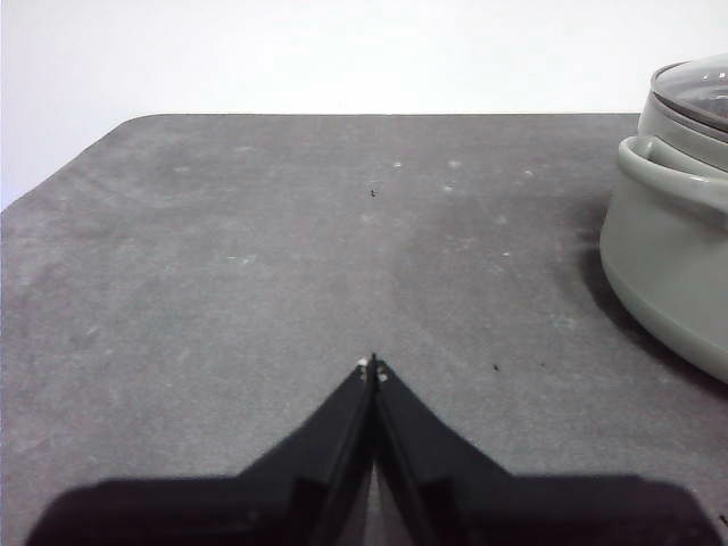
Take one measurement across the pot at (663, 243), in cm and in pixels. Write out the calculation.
Real size ≈ 17.1 cm
Opposite edges: (663, 68), (663, 341)
Size in the image = 341 − 68 = 273 px
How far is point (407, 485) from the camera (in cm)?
8.1
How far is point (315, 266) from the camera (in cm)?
39.3
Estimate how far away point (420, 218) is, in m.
0.46
